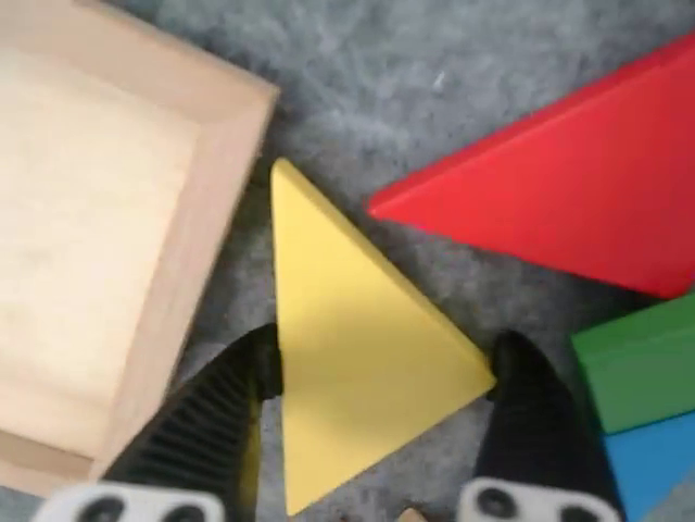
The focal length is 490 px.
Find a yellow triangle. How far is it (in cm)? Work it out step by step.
Position in the image: (377, 367)
Edge pixels: (279, 337), (456, 329)
Size in pixels = √((456 − 279)² + (337 − 329)²) = 177 px
Real size ≈ 3.9 cm
Distance = focal length × real size / size in pixels = 490 × 3.9 / 177 = 10.8 cm
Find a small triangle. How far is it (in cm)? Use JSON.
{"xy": [653, 457], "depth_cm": 12.1}
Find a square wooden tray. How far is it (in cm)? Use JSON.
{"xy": [131, 131], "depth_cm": 9.4}
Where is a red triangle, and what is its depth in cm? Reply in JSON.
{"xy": [580, 189], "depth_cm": 9.0}
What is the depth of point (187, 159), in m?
0.096
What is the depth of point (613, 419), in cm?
11.2
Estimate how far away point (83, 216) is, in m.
0.102
